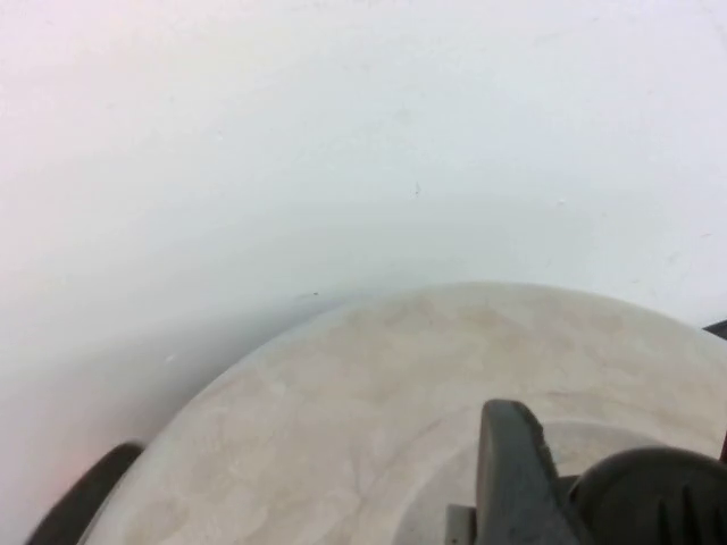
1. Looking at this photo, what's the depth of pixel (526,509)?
0.079 metres
